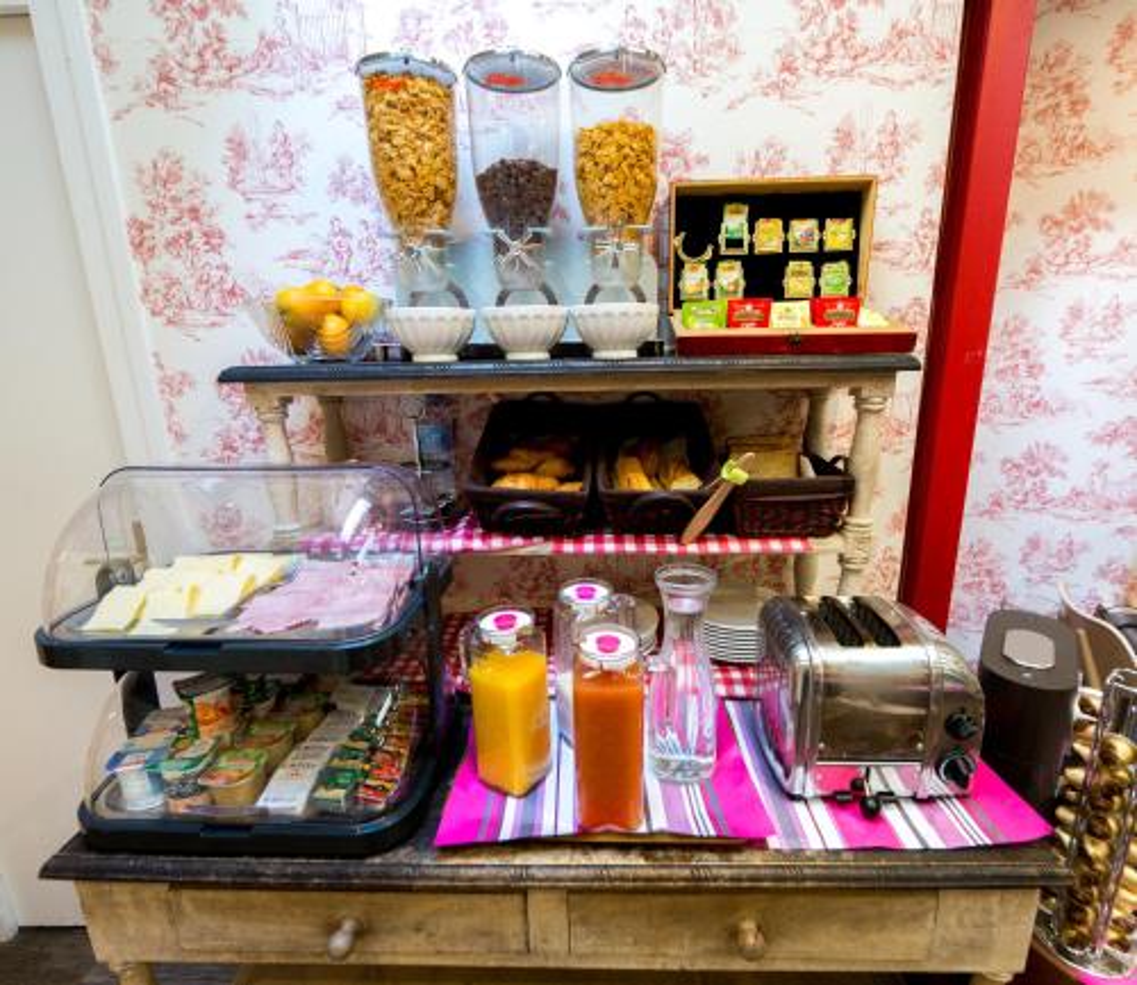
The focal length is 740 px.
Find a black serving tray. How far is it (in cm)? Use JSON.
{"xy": [251, 649], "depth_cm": 83.3}
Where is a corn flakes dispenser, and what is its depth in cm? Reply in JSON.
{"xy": [415, 164], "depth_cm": 99.0}
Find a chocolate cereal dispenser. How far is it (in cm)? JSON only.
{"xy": [515, 160], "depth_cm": 102.8}
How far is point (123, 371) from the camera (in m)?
1.250
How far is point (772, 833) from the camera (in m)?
0.856
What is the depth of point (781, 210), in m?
1.103
